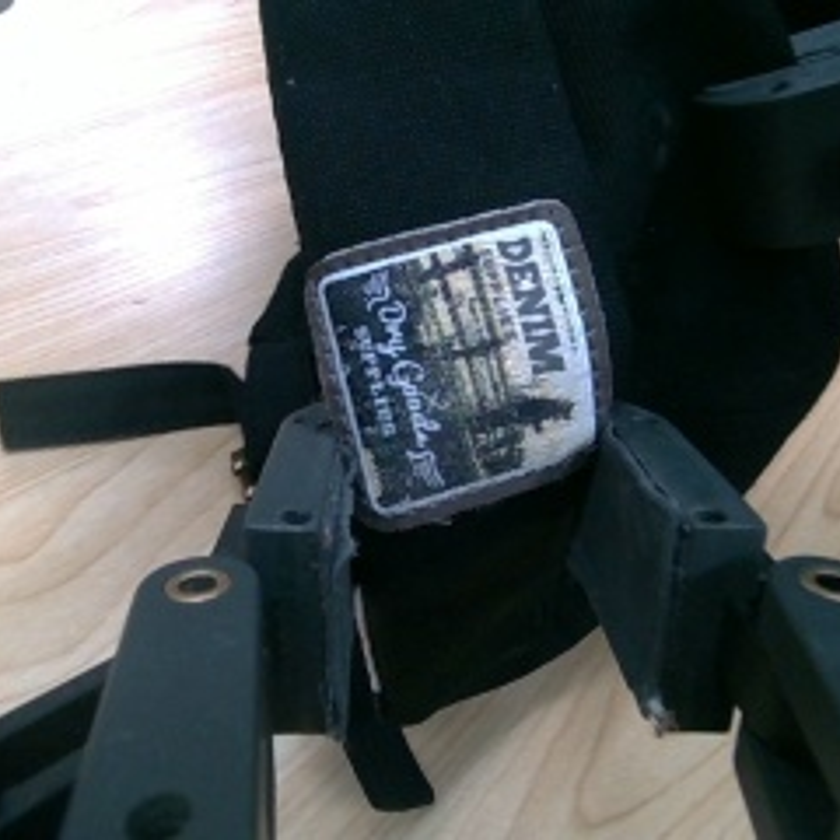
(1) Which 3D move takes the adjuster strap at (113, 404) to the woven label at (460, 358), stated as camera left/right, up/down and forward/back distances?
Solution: Right by 76 millimetres, up by 2 millimetres and back by 115 millimetres.
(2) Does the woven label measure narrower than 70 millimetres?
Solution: Yes.
